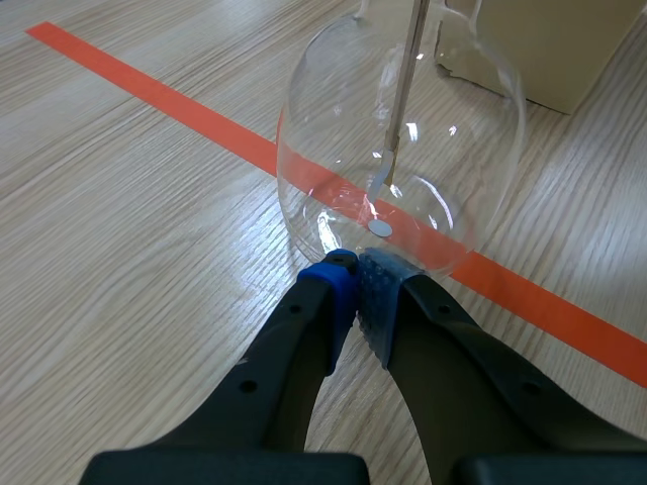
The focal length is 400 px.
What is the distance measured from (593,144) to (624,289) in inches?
3.92

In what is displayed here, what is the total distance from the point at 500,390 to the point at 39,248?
0.209 meters

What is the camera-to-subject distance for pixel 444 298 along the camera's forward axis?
0.365 feet

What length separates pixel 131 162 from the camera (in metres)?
0.222

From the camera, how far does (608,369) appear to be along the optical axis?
15.9cm

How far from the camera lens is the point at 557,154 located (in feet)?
0.750

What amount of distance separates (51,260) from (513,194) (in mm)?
234

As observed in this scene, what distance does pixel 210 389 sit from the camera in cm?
15.4

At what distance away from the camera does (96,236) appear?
0.637 feet

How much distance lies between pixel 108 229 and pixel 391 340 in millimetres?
152

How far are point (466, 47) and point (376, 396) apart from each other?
22.6cm

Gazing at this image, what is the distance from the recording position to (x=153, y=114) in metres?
0.245

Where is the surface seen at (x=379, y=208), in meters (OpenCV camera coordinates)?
(0.030, -0.024, 0.224)

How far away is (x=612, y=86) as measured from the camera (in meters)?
0.264

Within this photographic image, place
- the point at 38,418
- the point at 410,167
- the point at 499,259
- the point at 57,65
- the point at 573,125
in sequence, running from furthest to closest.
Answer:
the point at 57,65 > the point at 573,125 > the point at 410,167 > the point at 499,259 > the point at 38,418

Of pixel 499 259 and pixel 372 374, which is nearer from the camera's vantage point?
pixel 372 374

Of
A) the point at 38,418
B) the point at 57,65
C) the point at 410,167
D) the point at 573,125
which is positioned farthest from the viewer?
the point at 57,65

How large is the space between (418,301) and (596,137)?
0.670 feet

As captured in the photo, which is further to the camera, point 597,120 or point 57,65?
point 57,65

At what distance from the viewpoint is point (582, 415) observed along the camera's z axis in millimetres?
72

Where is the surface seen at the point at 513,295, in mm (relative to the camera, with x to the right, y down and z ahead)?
(83, 20, 177)

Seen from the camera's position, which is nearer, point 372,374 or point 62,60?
point 372,374

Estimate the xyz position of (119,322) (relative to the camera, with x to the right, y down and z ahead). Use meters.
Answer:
(-0.089, 0.031, 0.170)
